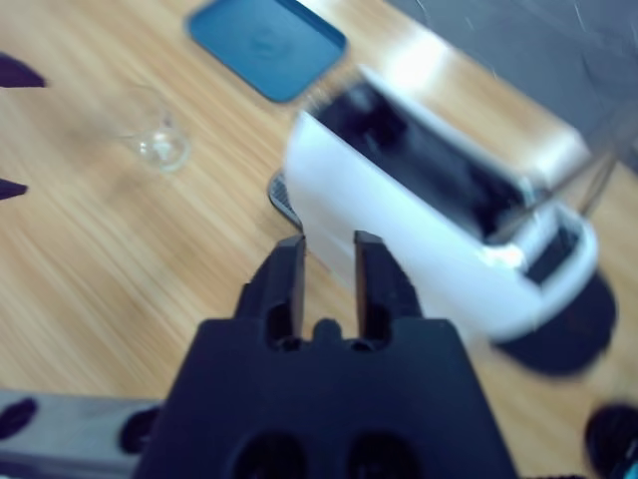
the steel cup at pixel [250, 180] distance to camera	No steel cup in view.
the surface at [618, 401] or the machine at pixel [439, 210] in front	The machine at pixel [439, 210].
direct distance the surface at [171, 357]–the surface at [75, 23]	22.4 in.
